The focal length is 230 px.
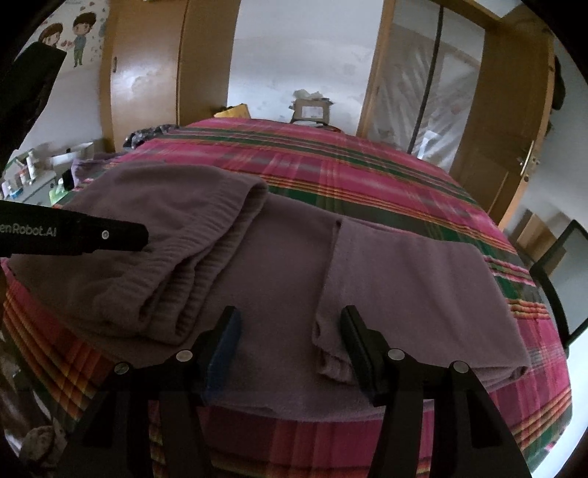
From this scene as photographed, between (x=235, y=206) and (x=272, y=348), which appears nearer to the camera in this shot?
(x=272, y=348)

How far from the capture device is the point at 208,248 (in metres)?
0.136

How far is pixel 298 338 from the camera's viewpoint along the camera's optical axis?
11.4 cm

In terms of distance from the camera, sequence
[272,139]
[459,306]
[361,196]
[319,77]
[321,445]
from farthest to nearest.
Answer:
[319,77] → [272,139] → [361,196] → [459,306] → [321,445]

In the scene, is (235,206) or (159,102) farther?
(159,102)

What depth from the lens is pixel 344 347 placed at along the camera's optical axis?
0.103 metres

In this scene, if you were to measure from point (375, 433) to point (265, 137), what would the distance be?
0.494 metres

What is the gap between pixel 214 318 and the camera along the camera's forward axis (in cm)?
11.6

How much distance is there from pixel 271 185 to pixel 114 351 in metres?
0.233

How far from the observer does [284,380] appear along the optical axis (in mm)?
95

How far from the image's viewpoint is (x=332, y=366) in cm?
9.8

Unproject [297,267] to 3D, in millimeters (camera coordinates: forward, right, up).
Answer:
(150, 3, -10)

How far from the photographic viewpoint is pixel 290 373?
0.323 feet

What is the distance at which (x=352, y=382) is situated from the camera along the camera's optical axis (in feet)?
0.313

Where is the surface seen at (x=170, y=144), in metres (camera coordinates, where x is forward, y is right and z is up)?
(0.364, -0.242, 0.214)

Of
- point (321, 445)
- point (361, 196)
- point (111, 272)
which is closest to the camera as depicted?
point (321, 445)

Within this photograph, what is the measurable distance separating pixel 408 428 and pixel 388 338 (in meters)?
0.075

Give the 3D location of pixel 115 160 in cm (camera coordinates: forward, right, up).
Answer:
(30.2, -33.4, 17.4)

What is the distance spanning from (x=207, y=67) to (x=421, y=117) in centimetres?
154.7

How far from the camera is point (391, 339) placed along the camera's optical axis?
11.2 centimetres

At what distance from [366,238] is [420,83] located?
71.47 inches

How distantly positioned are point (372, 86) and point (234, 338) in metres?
1.551

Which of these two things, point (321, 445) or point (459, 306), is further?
point (459, 306)
